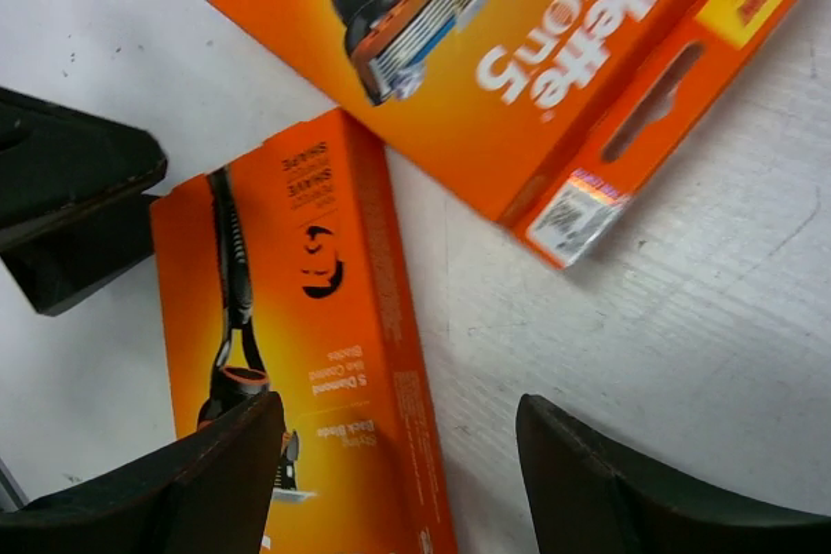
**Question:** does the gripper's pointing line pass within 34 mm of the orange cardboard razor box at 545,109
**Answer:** no

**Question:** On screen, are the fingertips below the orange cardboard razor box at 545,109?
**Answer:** yes

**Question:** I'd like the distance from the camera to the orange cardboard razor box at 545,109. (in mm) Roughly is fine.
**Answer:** approx. 148 mm

